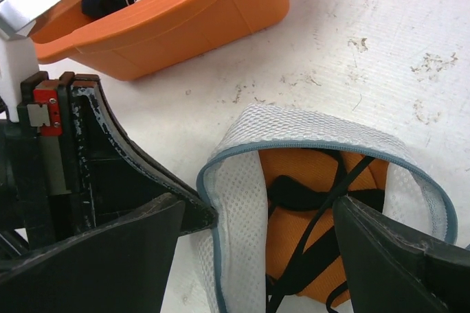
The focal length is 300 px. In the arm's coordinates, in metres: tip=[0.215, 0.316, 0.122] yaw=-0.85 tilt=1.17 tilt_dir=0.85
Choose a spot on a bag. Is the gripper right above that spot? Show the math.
Bag: at (295, 158)
Where the gripper would land: (295, 219)
Error right in the image ≈ 0.005 m
Error up in the image ≈ 0.046 m
Image right, in the arm's axes = (cos(yaw), sin(yaw)) = (cos(-0.85), sin(-0.85)) = (0.660, -0.751)
Image up, in the arm's axes = (-sin(yaw), cos(yaw)) = (0.751, 0.660)
Move = error right × image right + error up × image up = 0.005 × (0.660, -0.751) + 0.046 × (0.751, 0.660) = (0.038, 0.027) m
New position = tip + move = (0.215, 0.316) + (0.038, 0.027) = (0.253, 0.343) m
Distance to move = √(0.038² + 0.027²) = 0.047 m
Lined up (within 0.02 m)? 0.047 ≥ 0.02, so no
